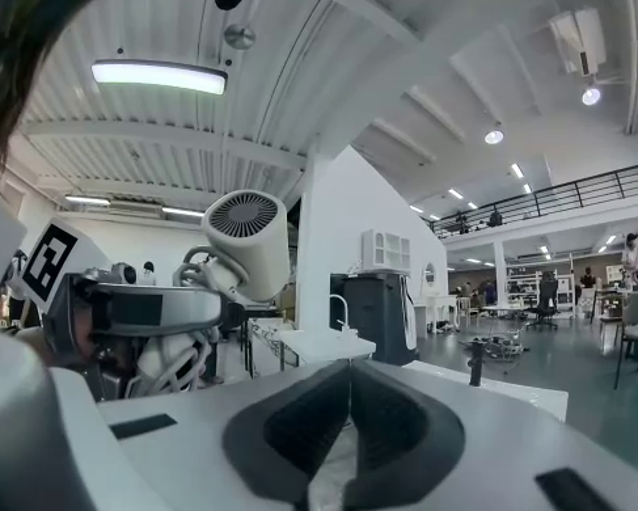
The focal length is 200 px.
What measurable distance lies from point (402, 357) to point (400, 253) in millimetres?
2130

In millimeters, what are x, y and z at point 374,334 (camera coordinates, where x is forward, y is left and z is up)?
(1611, -471, -704)

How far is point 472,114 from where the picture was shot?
4.093 m

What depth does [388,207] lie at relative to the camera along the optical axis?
11.937 feet

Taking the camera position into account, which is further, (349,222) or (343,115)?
(349,222)

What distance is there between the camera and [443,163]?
19.904ft

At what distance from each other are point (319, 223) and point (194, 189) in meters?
2.829

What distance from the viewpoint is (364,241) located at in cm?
323.3

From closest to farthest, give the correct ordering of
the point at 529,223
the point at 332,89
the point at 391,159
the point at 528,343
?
the point at 332,89 < the point at 528,343 < the point at 529,223 < the point at 391,159

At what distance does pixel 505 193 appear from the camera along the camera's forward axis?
20.327ft

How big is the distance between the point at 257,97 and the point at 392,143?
5.758 metres

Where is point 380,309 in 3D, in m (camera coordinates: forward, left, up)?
(1.624, -0.530, -0.480)

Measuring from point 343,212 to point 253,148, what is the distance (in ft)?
5.258

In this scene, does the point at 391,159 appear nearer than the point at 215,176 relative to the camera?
No

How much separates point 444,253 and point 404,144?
405.6 centimetres

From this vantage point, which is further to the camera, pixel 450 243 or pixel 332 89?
pixel 450 243

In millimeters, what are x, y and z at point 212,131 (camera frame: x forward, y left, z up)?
(2003, 1265, 1412)

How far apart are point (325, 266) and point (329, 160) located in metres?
1.197

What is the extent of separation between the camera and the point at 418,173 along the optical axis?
22.952ft

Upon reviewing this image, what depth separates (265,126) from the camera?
6.430 feet

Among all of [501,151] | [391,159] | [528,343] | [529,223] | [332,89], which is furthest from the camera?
[391,159]

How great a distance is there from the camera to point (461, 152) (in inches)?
213.06

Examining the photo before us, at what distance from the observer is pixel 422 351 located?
2229 millimetres
